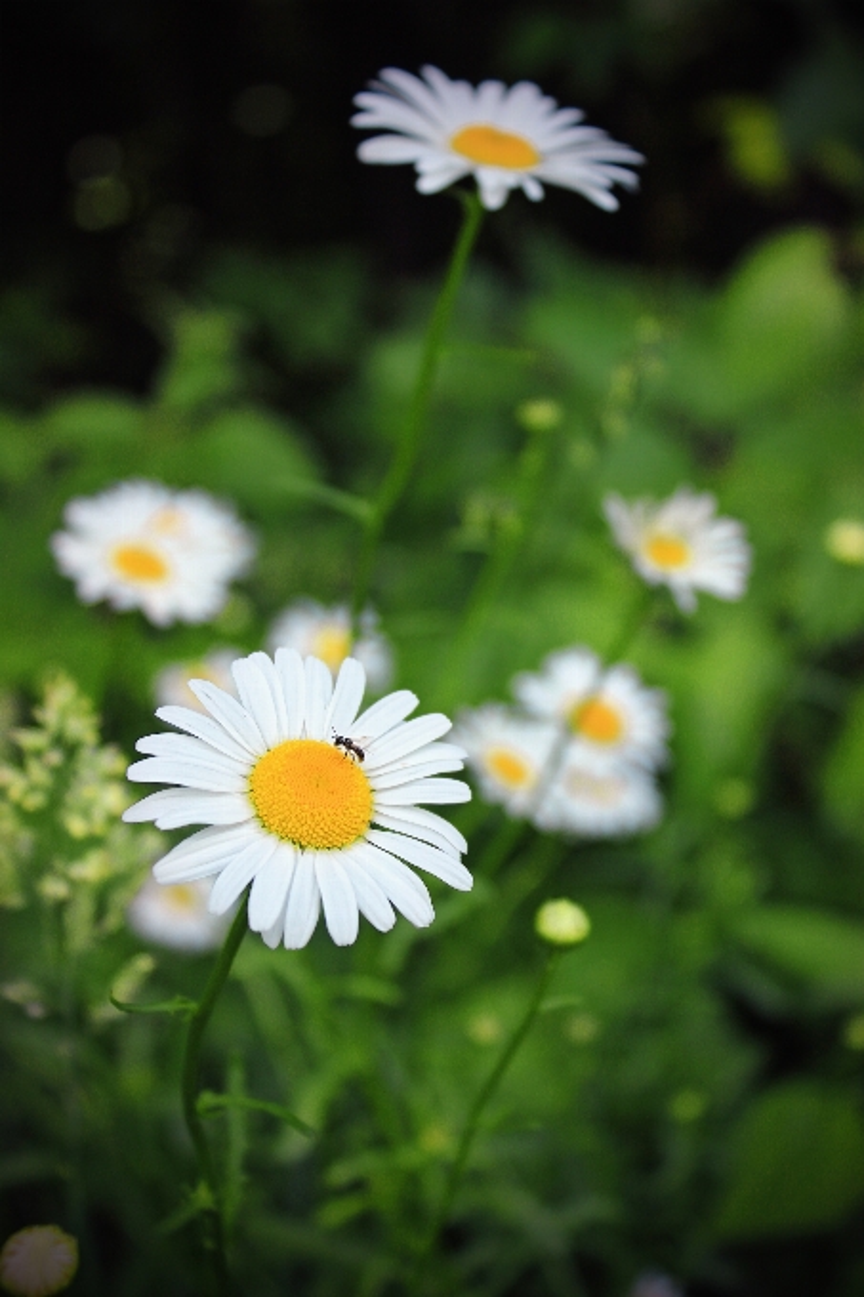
### Is the width of the yellow pollen disc at (x=311, y=794) above 1.1in? (yes/no)
no

### Before I do anything, I need to know how wide the daisy flower at (x=304, y=798) is. Answer in inches. Digits only.
2

